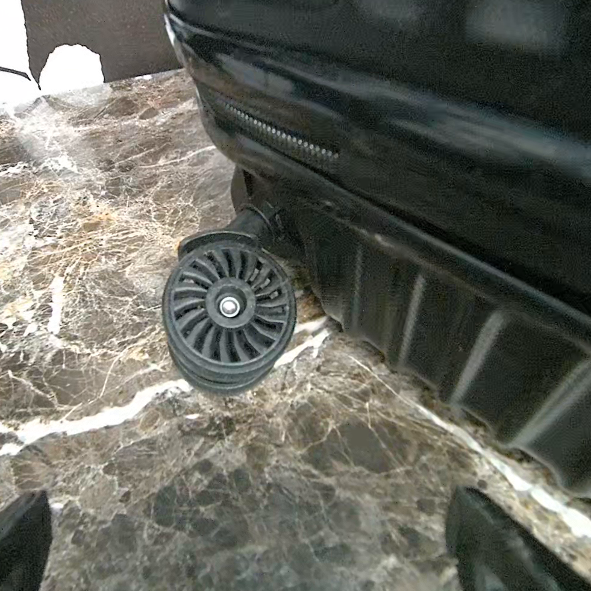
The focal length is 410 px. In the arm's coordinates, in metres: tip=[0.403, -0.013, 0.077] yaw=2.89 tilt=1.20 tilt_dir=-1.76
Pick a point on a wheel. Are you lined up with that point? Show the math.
Wheel: pixel (227, 302)
Where the gripper would land, going straight down: (275, 561)
Gap right in the picture ≈ -0.011 m
Gap up in the picture ≈ 0.075 m
Picture right, in the arm's axes = (cos(yaw), sin(yaw)) = (cos(2.89), sin(2.89)) = (-0.969, 0.249)
Picture up, in the arm's axes = (-sin(yaw), cos(yaw)) = (-0.249, -0.969)
Move = gap right × picture right + gap up × picture up = -0.011 × (-0.969, 0.249) + 0.075 × (-0.249, -0.969) = (-0.008, -0.075) m
Goal = tip + move = (0.403, -0.013) + (-0.008, -0.075) = (0.395, -0.088) m
Distance to move = √((-0.008)² + (-0.075)²) = 0.075 m
Lined up (within 0.02 m)? 0.075 ≥ 0.02, so no
